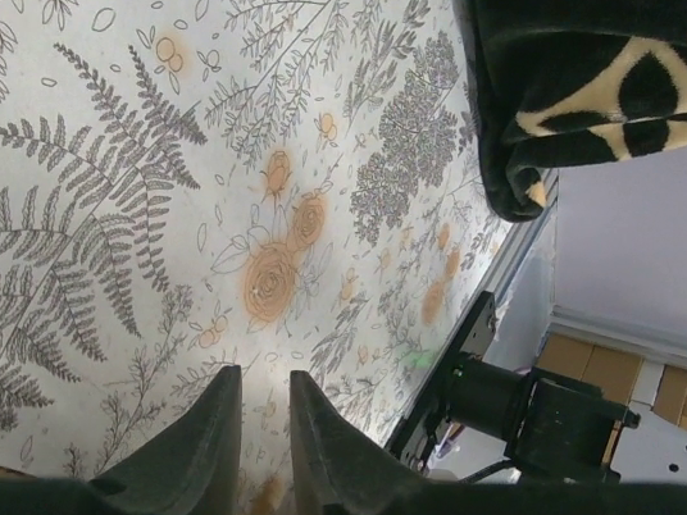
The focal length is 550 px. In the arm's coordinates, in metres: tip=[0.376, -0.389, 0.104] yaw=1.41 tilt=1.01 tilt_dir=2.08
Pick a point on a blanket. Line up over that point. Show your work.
Blanket: pixel (627, 68)
Spot straight below the gripper: (77, 306)
Offset right in the image: about 0.323 m
Offset up in the image: about 0.099 m
Image right, in the arm's axes = (cos(yaw), sin(yaw)) = (cos(1.41), sin(1.41)) = (0.160, 0.987)
Image up, in the arm's axes = (-sin(yaw), cos(yaw)) = (-0.987, 0.160)
Move = offset right * image right + offset up * image up = 0.323 * (0.160, 0.987) + 0.099 * (-0.987, 0.160) = (-0.046, 0.335) m
New position = tip + move = (0.376, -0.389) + (-0.046, 0.335) = (0.330, -0.054) m
Distance to move = sqrt((-0.046)^2 + 0.335^2) = 0.338 m
Already lined up (within 0.02 m)? 0.338 >= 0.02, so no
